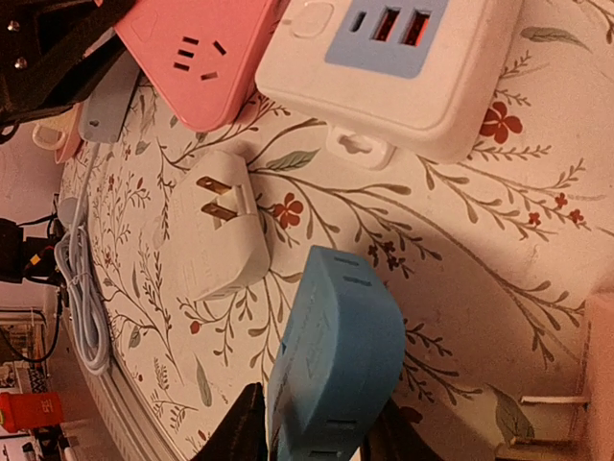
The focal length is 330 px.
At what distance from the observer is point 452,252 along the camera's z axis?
0.094 meters

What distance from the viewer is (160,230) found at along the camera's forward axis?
0.206 metres

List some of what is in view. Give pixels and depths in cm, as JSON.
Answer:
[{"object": "blue plug", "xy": [336, 355], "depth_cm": 6.1}, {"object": "white plug", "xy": [221, 230], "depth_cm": 13.8}]

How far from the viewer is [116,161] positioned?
28.3cm

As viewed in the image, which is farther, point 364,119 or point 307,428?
point 364,119

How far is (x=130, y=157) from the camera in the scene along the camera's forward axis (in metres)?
0.258

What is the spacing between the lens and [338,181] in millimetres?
122

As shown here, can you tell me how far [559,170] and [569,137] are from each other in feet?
0.036

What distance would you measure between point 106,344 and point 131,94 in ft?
0.806

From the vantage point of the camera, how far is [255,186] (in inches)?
5.91

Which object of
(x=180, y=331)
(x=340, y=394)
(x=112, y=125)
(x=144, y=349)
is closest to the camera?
(x=340, y=394)

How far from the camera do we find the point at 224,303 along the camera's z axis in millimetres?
158

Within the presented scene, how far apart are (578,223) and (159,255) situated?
0.222m

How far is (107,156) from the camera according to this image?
306 mm

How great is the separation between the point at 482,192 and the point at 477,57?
0.134 feet

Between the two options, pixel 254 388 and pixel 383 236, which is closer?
pixel 254 388

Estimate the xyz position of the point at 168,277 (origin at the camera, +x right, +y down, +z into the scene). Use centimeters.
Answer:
(-9.0, 3.1, 19.5)

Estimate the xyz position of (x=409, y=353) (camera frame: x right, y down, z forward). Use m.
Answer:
(0.033, 0.041, 0.099)
